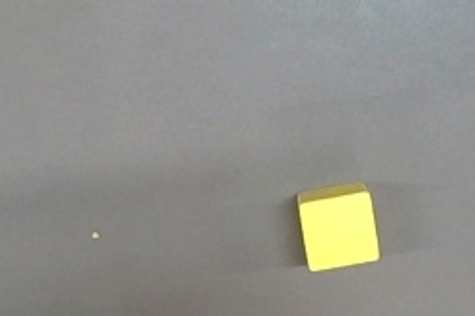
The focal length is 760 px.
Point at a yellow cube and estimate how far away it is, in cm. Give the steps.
Position in the image: (335, 229)
Edge pixels: (332, 185), (345, 268)
Size in pixels = √((345 - 332)² + (268 - 185)²) = 84 px
Actual size ≈ 6.1 cm
Depth = focal length × actual size / size in pixels = 760 × 6.1 / 84 = 55.2 cm
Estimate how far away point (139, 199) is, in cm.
57.5
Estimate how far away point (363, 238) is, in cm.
54.2
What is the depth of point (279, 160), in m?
0.564
